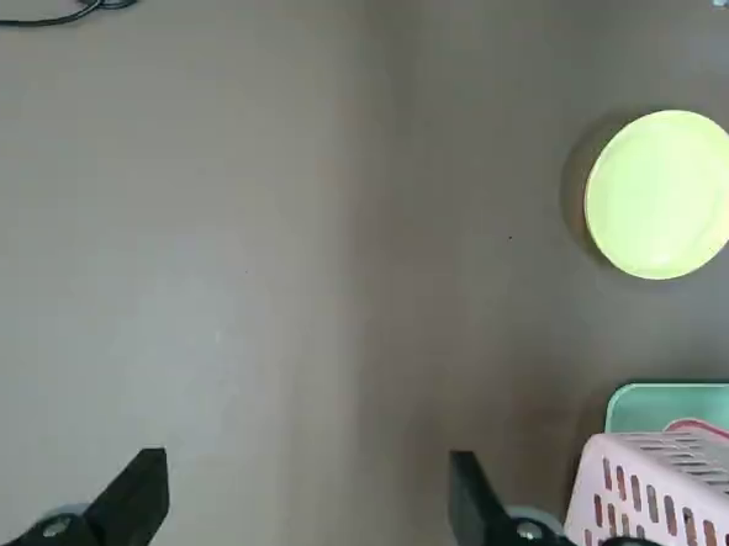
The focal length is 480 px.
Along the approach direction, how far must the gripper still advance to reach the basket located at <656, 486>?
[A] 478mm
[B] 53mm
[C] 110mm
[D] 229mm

D

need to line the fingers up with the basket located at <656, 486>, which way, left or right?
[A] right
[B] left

A

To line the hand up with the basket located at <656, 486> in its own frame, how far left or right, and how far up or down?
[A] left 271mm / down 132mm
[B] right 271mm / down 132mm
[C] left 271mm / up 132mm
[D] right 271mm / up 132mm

B

